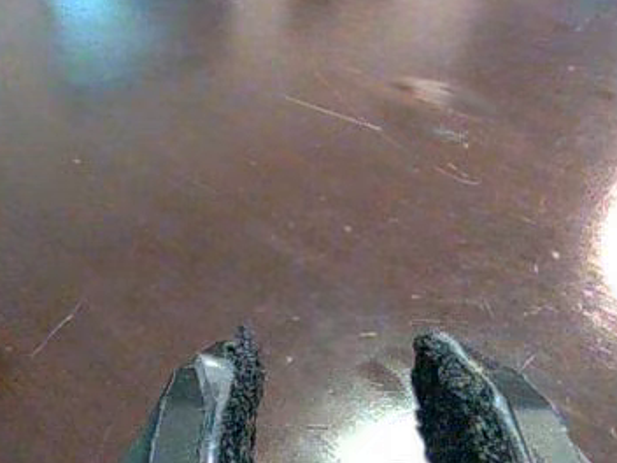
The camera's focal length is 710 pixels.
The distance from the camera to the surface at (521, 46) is 24 cm.
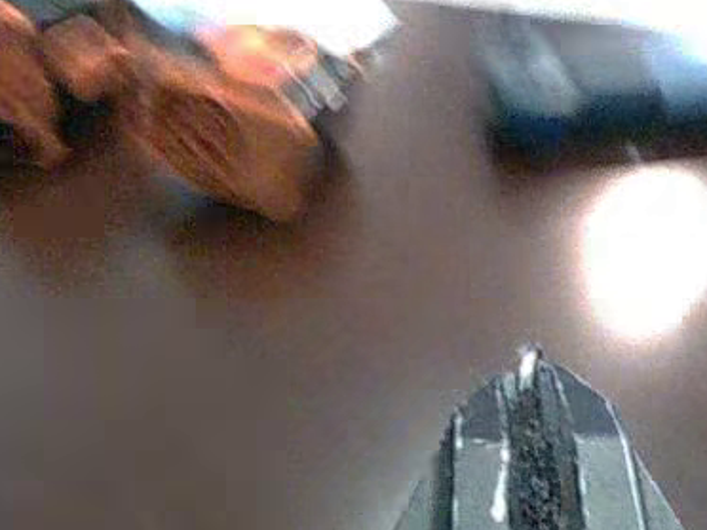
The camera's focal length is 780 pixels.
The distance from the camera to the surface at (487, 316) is 32 cm.
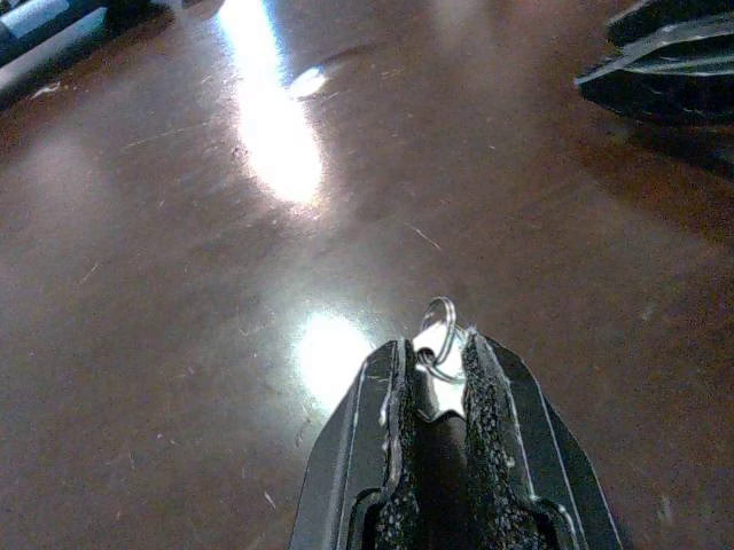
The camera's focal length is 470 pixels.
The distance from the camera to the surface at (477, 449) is 8 cm.
